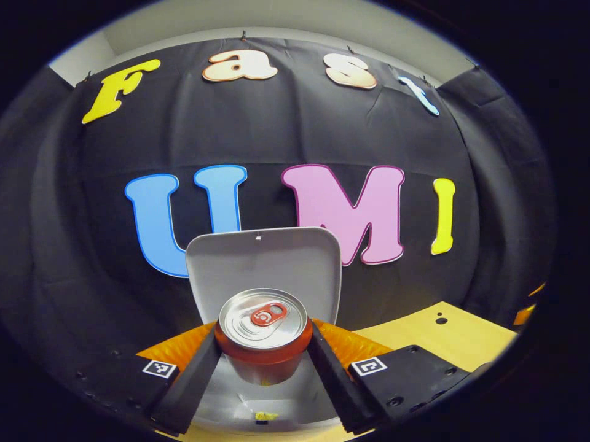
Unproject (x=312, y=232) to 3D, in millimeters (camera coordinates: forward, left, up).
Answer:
(227, -21, -15)

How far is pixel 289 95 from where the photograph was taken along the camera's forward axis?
0.440m

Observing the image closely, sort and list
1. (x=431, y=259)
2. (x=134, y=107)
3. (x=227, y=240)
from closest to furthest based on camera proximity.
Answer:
(x=227, y=240), (x=134, y=107), (x=431, y=259)

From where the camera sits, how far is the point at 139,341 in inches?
17.37

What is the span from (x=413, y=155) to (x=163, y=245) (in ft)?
2.617

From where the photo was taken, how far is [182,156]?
407mm

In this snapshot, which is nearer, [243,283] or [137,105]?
[243,283]

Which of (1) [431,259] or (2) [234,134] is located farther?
(1) [431,259]

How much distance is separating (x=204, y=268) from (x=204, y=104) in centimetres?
48.1

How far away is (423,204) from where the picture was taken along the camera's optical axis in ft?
1.772

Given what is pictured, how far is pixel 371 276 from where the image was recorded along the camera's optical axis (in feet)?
1.790

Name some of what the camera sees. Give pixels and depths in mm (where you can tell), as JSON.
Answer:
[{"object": "grey garbage bin", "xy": [239, 405]}, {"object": "red pop can", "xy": [263, 334], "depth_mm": 96}, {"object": "small yellowish scrap", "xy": [266, 416]}]

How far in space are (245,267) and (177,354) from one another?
0.155 meters

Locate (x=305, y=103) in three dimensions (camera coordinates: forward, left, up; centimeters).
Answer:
(45.0, -4.4, 36.5)

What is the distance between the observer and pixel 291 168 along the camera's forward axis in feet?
1.505

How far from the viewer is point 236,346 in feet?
0.301

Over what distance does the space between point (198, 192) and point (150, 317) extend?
1.696 feet

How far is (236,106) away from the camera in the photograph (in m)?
0.417
